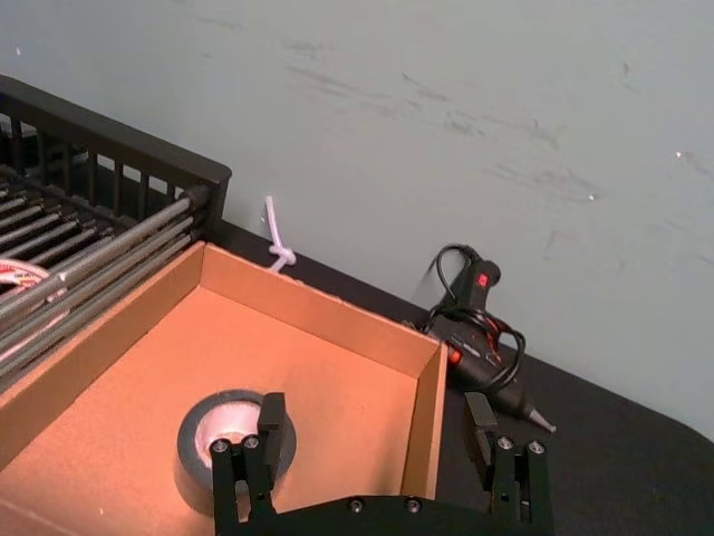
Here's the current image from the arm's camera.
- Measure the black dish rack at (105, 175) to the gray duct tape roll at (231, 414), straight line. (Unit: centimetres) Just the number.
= 23.8
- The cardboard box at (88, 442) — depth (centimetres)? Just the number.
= 22.1
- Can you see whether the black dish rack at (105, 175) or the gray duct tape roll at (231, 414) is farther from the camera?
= black dish rack
